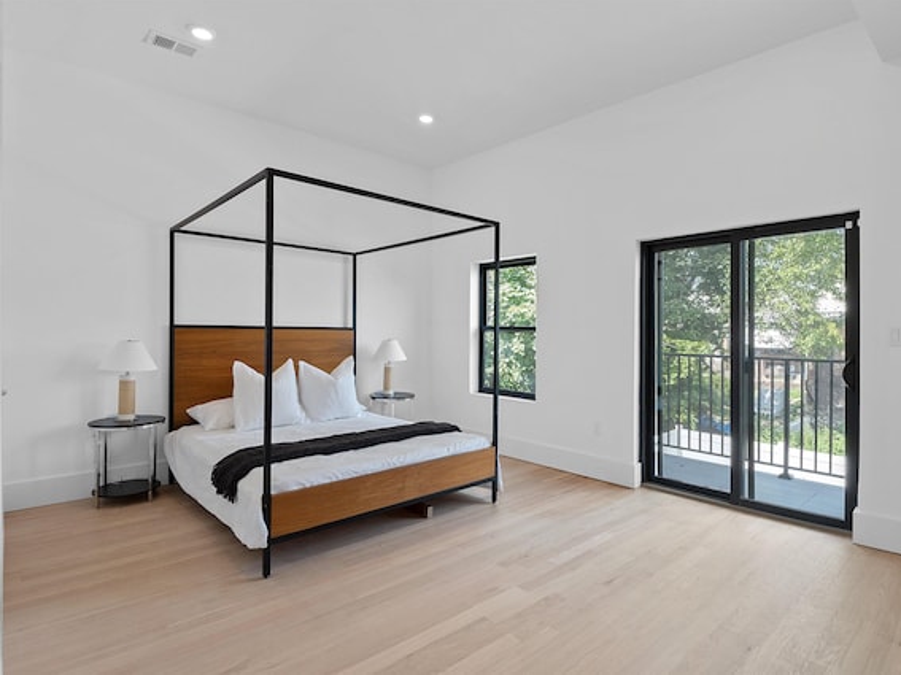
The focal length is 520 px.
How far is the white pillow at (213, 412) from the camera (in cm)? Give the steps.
Edge pixels: (188, 415), (233, 409)
True size ≈ 33.5 cm
Size in the image = √((233 - 188)² + (415 - 409)²) = 45 px
Depth = focal length · true size / size in the image = 520 · 33.5 / 45 = 387.1 cm
